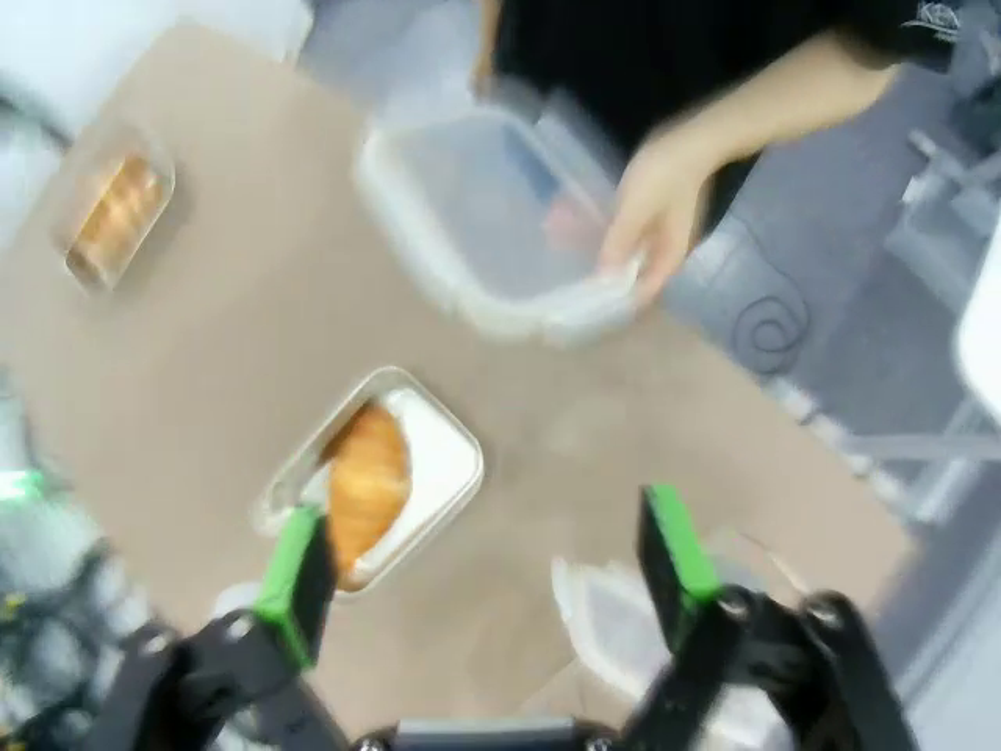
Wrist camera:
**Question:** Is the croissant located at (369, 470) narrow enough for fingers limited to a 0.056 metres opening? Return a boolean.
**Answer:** false

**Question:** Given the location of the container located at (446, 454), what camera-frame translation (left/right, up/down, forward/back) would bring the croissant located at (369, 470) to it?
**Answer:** right: 0.06 metres / up: 0.01 metres / forward: 0.03 metres

